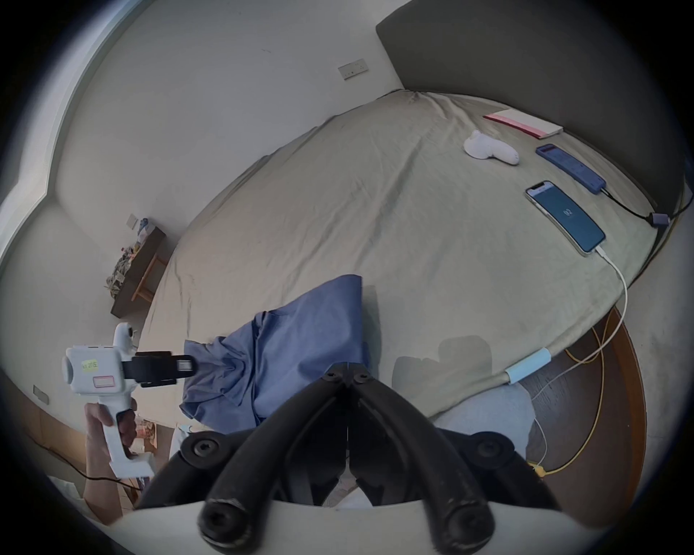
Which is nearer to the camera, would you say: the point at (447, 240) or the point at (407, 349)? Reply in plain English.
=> The point at (407, 349), it seems.
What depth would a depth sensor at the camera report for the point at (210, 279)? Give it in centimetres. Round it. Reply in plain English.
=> 55 cm from the camera.
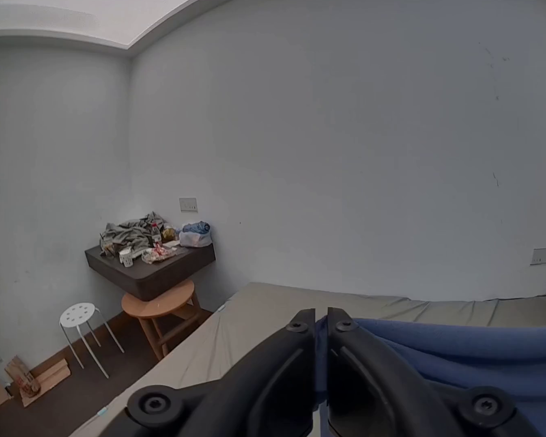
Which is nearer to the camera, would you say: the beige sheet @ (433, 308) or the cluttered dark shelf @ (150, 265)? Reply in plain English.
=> The beige sheet, it seems.
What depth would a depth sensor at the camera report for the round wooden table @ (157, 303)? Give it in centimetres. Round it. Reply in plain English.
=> 110 cm from the camera.
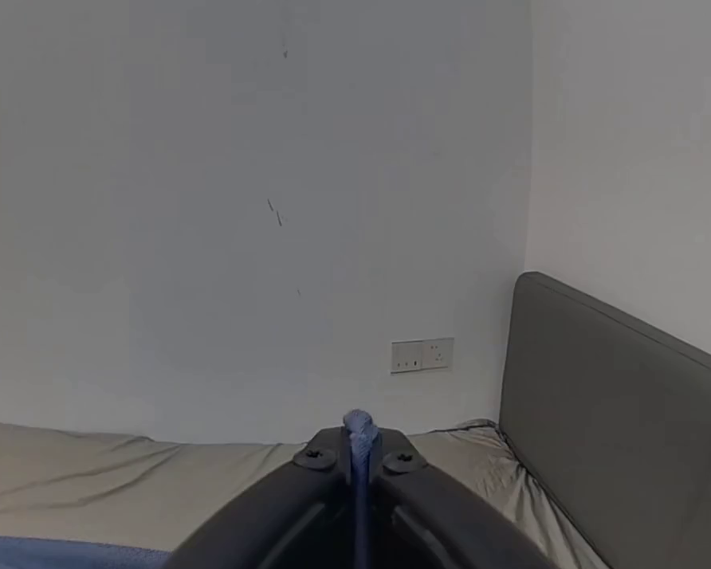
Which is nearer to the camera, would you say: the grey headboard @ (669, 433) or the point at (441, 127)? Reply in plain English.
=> The grey headboard @ (669, 433), it seems.
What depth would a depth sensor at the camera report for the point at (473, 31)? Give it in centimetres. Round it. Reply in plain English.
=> 105 cm from the camera.
